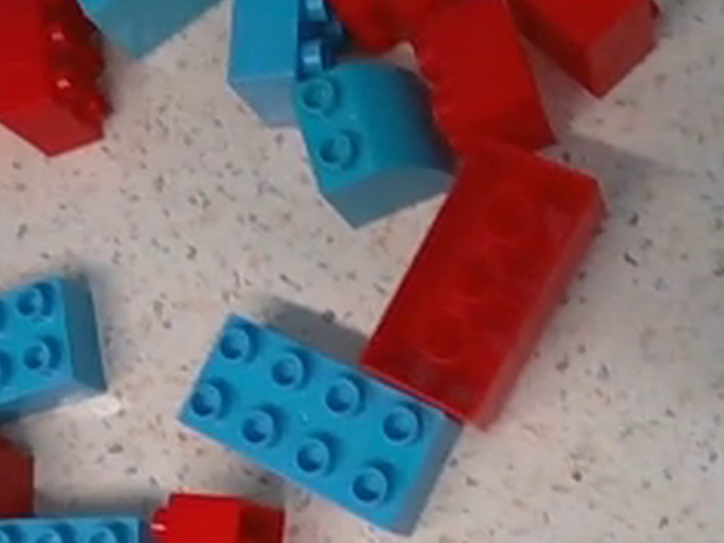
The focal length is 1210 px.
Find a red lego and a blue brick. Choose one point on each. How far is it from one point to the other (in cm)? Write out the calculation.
Red lego: pixel (519, 216), depth ≈ 28.4 cm
Blue brick: pixel (335, 431), depth ≈ 29.2 cm
Offset in the image plane ≈ 6.7 cm
Depth offset = 29.2 − 28.4 = 0.8 cm
Straight-line distance = √(offset in the image plane² + depth offset²) = √(6.7² + 0.8²) = 6.7 cm
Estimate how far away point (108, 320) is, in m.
0.348
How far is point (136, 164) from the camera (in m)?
0.357
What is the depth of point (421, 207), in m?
0.318
